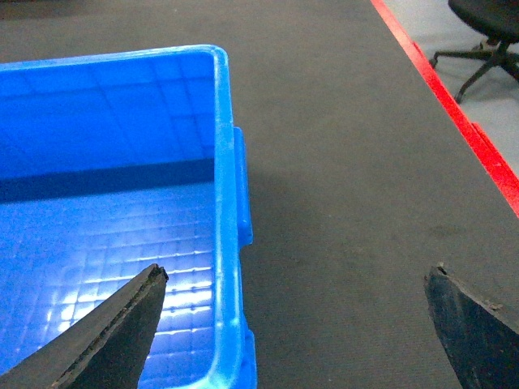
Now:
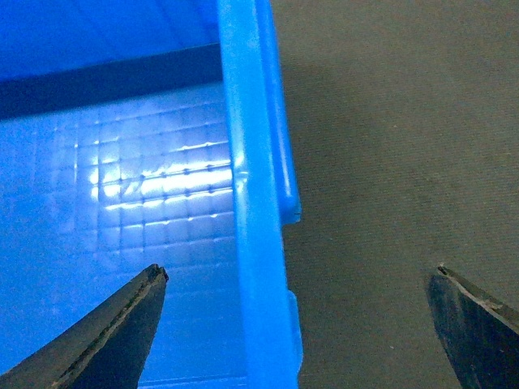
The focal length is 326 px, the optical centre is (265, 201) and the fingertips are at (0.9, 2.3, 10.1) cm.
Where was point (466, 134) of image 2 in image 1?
[378, 222]
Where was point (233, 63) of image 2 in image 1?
[219, 152]
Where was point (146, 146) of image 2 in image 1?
[147, 223]
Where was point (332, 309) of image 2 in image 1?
[282, 348]
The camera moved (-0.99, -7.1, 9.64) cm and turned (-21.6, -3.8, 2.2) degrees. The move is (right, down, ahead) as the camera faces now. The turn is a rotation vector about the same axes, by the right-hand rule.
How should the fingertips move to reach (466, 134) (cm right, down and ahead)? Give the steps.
Same point in image 1: (378, 222)
Lens distortion: small
Without the rotation = (378, 222) rotated by (21.6, 3.8, -2.2) degrees = (408, 89)
Disparity in x = 408 - 466 = -58 px
Pixels from centre = 408 - 265 = 143 px
Depth = (focal length * move right - pixels from centre * move ahead) / disparity = (326 * (-0.99) - 143 * 9.64) / (-58) = (-322.74 - 1378.52) / (-58) = -1701.26 / (-58) = 29.3 cm
Right of the camera ~ 18.3 cm
Down from the camera ~ -6.1 cm
From the fingertips = (right, down, depth) - fingertips = (18.3, -6.1, 29.3) - (0.9, 2.3, 10.1) = (17.4, -8.4, 19.2) cm
If I closed now, would that point be between the fingertips? no
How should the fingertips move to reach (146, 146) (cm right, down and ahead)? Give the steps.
Same point in image 1: (147, 223)
Lens distortion: small
Without the rotation = (147, 223) rotated by (21.6, 3.8, -2.2) degrees = (165, 102)
Disparity in y = 102 - 146 = -44 px
Pixels from centre = 102 - 201 = -99 px
Depth = (focal length * move down - pixels from centre * move ahead) / disparity = (326 * (-7.1) - (-99) * 9.64) / (-44) = (-2314.6 - (-954.36)) / (-44) = -1360.24 / (-44) = 30.9 cm
Right of the camera = (x - centre x) * depth / focal length = (146 - 265) * 30.9 / 326 = -11.3 cm
Down from the camera = (y - centre y) * depth / focal length = (146 - 201) * 30.9 / 326 = -5.2 cm
From the fingertips = (right, down, depth) - fingertips = (-11.3, -5.2, 30.9) - (0.9, 2.3, 10.1) = (-12.2, -7.5, 20.8) cm
If I closed now, would that point be between the fingertips? no
